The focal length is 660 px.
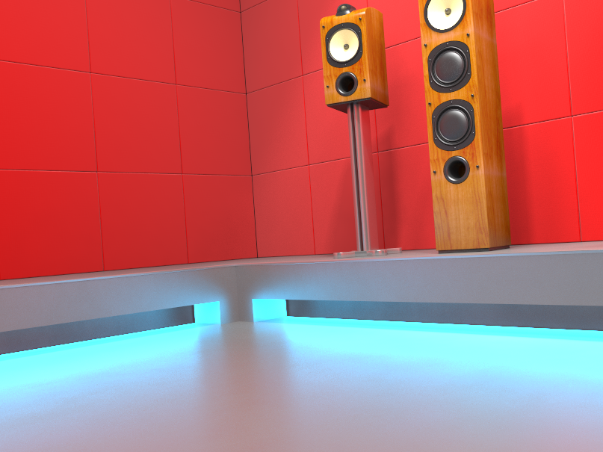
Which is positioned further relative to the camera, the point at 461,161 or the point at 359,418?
the point at 461,161

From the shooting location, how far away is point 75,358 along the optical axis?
7.14 feet

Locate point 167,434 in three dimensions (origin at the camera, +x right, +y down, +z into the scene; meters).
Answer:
(-0.24, 0.38, 1.20)

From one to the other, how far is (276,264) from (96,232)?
1.12 m

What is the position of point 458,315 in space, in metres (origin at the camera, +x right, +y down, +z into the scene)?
(0.55, 0.32, 2.32)

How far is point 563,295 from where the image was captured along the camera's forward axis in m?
1.84

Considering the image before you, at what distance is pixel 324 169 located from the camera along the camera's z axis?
11.8 feet

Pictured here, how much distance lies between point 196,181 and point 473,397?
2.72m

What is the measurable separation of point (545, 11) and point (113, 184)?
2.19 meters

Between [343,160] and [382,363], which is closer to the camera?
[382,363]

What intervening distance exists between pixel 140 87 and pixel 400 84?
1384mm

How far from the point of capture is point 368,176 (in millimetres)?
2796

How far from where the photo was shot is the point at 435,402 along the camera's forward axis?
1.28 m

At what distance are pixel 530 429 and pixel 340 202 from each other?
2516mm

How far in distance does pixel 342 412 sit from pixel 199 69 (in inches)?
116

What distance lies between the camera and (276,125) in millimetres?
3874

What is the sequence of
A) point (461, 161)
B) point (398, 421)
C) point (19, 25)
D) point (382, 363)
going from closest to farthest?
point (398, 421), point (382, 363), point (461, 161), point (19, 25)

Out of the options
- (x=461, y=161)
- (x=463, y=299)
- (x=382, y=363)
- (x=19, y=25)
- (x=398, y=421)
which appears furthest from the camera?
(x=19, y=25)

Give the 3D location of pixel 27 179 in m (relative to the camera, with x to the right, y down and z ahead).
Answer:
(-1.27, -0.21, 3.12)

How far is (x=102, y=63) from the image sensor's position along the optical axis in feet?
11.2

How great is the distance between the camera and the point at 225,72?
13.0 feet

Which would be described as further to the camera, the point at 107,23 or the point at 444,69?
the point at 107,23

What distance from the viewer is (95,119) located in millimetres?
3374
